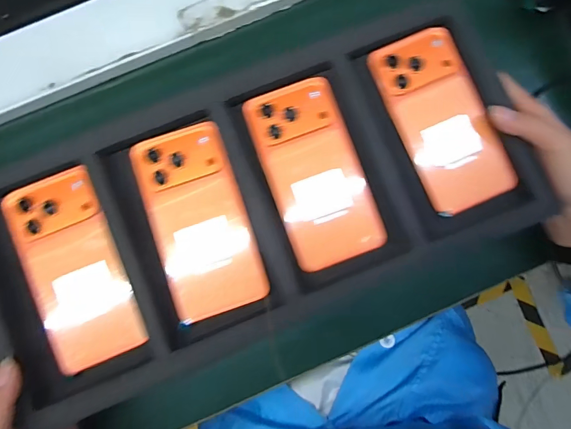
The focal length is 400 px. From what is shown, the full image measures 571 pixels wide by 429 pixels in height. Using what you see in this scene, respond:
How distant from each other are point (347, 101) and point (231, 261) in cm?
17.4

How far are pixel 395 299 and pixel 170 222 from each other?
0.784 feet

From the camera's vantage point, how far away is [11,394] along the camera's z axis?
13.14 inches

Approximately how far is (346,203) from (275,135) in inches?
3.42

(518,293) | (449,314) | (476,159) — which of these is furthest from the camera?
(518,293)

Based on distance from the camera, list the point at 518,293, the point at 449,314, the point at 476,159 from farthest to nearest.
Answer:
1. the point at 518,293
2. the point at 449,314
3. the point at 476,159

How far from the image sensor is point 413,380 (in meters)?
0.484

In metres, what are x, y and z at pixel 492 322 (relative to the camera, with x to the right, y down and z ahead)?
(0.610, 0.314, 1.166)

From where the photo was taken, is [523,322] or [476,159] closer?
[476,159]

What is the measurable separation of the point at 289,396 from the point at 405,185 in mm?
307

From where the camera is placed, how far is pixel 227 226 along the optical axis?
359 mm

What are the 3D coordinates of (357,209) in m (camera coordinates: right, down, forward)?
(0.064, -0.005, 0.354)

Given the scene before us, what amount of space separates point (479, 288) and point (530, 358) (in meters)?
0.923

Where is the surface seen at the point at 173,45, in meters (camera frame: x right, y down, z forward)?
(-0.117, -0.179, 0.424)

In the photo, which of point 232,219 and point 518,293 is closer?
point 232,219

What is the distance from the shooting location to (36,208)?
0.359 m

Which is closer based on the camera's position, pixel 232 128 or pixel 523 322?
pixel 232 128

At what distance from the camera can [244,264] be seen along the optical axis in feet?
1.177

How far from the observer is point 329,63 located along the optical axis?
349mm

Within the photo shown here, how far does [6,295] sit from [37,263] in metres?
0.033

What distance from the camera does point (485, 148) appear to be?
1.131ft

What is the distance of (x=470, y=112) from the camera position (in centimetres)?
34.8

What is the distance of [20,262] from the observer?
360mm
